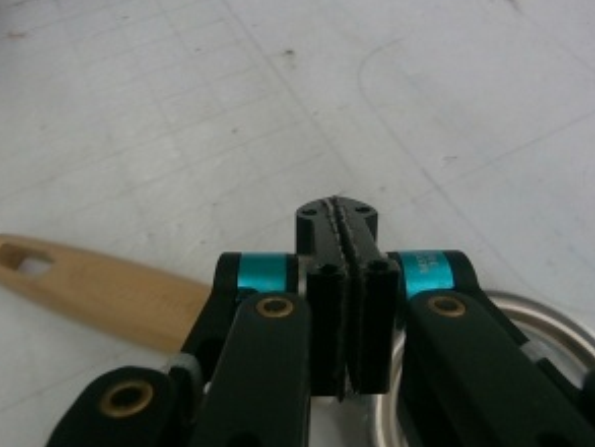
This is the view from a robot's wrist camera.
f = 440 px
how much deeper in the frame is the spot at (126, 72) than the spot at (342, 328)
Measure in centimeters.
12.4 cm
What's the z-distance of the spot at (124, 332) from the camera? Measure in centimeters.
13.2 cm
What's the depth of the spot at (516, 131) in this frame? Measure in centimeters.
18.0 cm
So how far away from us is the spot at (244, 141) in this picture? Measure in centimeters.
17.9 cm
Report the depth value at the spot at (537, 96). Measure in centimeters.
19.0 cm
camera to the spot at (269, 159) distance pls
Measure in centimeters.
17.4 cm
